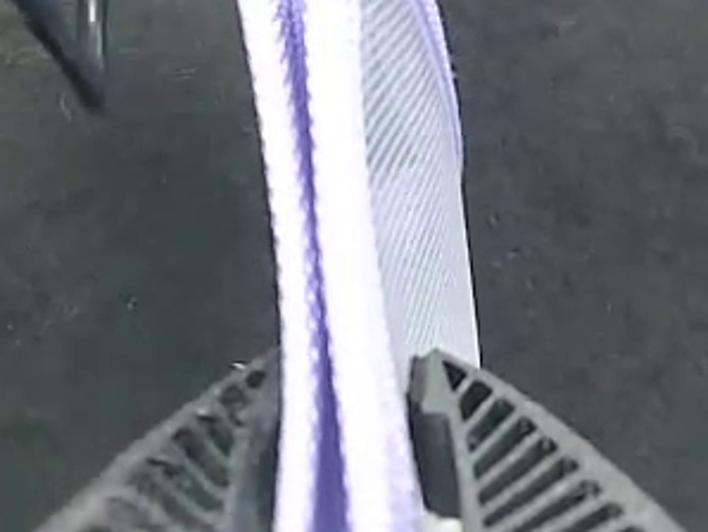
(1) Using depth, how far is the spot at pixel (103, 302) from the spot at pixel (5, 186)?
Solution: roughly 42 mm
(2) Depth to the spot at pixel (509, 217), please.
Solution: roughly 290 mm
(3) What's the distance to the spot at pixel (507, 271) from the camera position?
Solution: roughly 283 mm
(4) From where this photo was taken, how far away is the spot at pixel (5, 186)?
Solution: roughly 282 mm
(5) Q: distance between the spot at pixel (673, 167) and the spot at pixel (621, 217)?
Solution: roughly 25 mm
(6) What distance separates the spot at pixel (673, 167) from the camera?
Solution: roughly 302 mm
